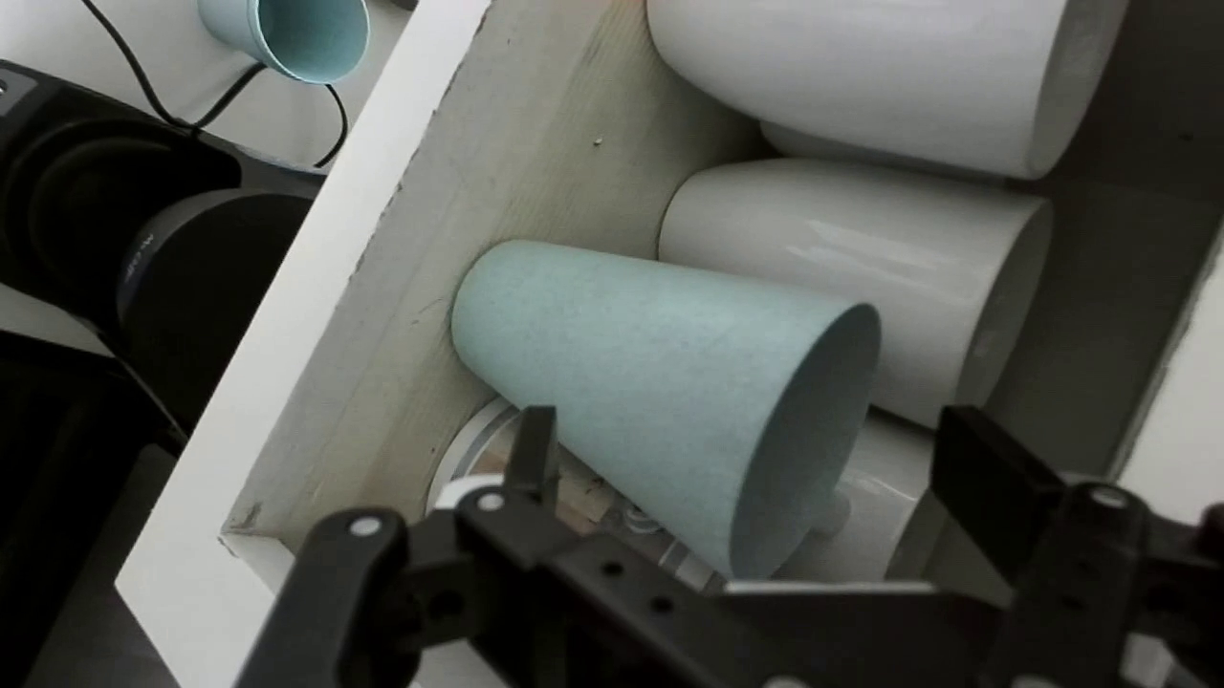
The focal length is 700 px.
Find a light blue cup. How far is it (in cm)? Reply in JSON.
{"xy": [303, 36], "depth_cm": 57.7}
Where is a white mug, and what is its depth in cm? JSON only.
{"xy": [950, 82], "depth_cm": 21.5}
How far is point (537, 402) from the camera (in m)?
0.23
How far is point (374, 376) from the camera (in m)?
0.24
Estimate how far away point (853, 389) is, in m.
0.22
